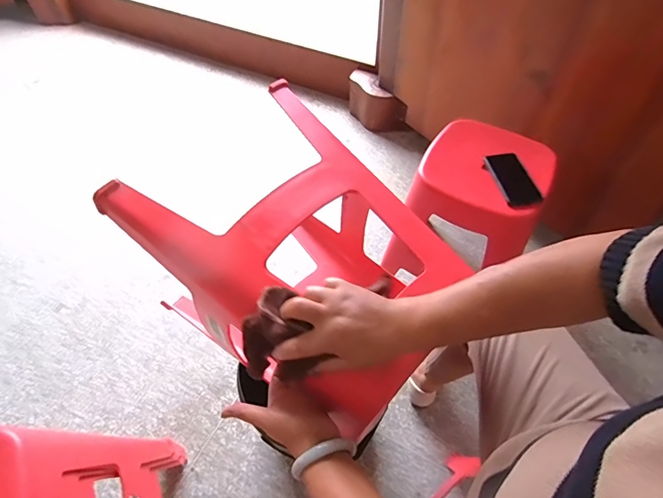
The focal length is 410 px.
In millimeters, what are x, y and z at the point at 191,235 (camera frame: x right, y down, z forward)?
(-191, -19, 561)

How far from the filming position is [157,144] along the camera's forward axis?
1839 millimetres

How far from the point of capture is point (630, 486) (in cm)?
24.7

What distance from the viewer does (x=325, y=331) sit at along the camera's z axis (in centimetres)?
44.5

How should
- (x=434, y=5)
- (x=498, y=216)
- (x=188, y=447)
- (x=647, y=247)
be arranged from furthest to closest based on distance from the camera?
(x=434, y=5)
(x=188, y=447)
(x=498, y=216)
(x=647, y=247)

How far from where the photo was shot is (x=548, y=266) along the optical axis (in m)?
0.40

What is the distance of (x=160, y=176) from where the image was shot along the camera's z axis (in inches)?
66.52

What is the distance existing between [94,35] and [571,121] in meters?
2.36

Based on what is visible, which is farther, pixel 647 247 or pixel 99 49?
pixel 99 49

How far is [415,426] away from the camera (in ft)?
3.42

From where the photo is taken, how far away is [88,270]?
135.9cm

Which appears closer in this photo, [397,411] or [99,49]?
[397,411]

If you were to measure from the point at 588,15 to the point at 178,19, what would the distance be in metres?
1.78

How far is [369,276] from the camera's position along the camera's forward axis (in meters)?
0.87

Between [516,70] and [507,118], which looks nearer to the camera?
[516,70]

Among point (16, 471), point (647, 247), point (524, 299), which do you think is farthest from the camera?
point (16, 471)

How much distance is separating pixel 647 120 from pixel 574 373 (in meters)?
1.12

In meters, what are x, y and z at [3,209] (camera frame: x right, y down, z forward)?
(-1.201, -0.144, 1.498)

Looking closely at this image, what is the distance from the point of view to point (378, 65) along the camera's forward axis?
5.508ft

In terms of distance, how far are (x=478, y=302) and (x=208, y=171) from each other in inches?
54.75

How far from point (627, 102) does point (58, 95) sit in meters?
2.30

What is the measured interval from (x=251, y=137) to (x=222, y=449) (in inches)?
45.52

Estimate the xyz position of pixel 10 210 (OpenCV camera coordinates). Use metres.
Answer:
(-1.179, -0.143, 1.505)
